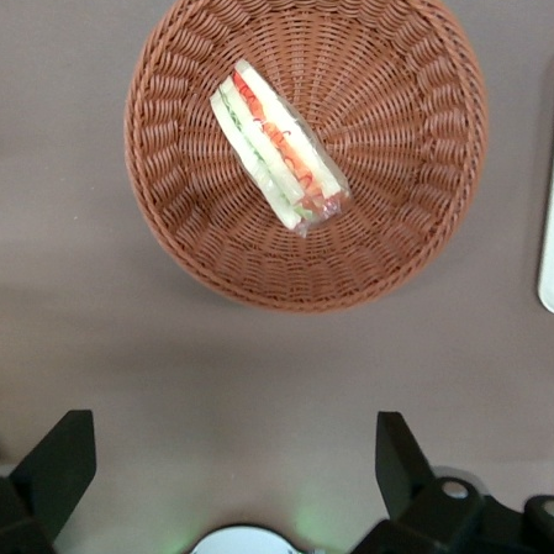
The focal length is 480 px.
<question>The basket at (368, 54), left or right of the fingertips, and how much? Reply in plain English.</question>
<answer>Just about 0.09 m right.</answer>
<question>End effector frame, image vertical: up or down toward the basket at (368, 54)? Reply in plain English.</question>
<answer>Up from the camera's view.</answer>
<question>How much reach is still needed along the approach axis to get level with the basket at (368, 54)? Reply in plain English.</question>
<answer>Roughly 0.27 m ahead of the tips.</answer>
